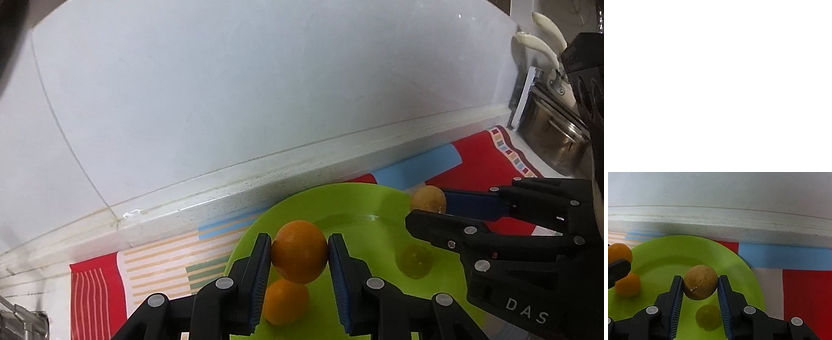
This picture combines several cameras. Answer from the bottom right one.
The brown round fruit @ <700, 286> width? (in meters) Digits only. 0.024
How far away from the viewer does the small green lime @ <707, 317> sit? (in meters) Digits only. 0.155
